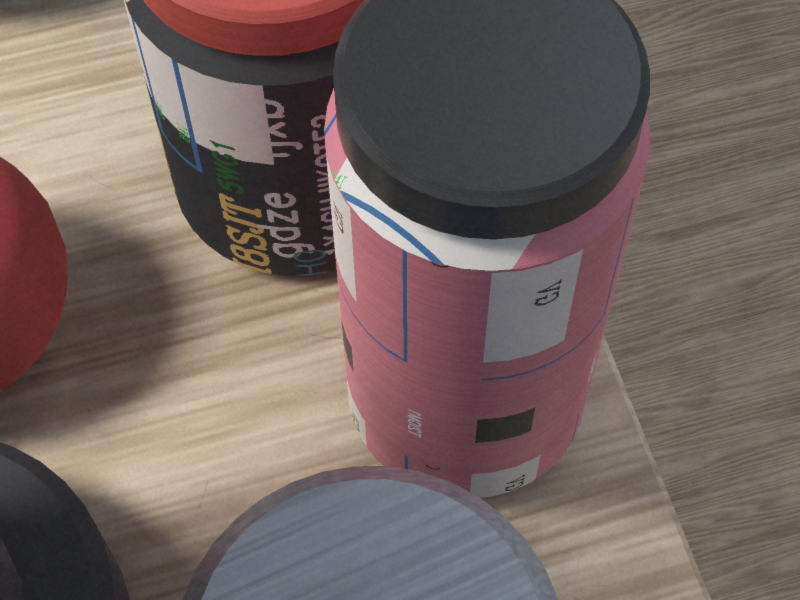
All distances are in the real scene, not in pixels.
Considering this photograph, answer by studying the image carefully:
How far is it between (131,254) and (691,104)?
103.0 centimetres

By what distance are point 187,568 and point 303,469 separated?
0.039m

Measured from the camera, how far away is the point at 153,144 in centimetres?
43.3

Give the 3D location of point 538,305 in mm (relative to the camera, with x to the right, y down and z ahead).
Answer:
(27, 1, 284)

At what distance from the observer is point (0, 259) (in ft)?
1.151

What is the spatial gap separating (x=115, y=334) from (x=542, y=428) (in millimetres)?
128

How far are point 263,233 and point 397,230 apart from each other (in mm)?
121

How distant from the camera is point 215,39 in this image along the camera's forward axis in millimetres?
320

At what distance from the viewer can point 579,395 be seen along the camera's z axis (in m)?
0.349

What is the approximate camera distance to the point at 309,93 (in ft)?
1.088

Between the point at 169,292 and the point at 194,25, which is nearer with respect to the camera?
the point at 194,25

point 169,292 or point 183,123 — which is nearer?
point 183,123

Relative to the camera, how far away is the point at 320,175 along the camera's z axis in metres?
0.362

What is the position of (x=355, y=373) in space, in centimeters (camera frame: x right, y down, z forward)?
(-1.1, 1.8, 34.8)

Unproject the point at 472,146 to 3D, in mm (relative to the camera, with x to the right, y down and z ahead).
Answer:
(13, -27, 257)

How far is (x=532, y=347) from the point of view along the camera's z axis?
0.300 metres

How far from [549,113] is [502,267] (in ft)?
0.097

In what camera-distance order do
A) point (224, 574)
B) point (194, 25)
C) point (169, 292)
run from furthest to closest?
point (169, 292)
point (194, 25)
point (224, 574)

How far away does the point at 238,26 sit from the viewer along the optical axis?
314 mm

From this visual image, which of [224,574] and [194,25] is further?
[194,25]

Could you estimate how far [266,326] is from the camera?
404 millimetres

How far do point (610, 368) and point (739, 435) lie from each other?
849mm

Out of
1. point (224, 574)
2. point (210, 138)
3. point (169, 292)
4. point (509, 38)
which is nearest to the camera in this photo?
point (224, 574)
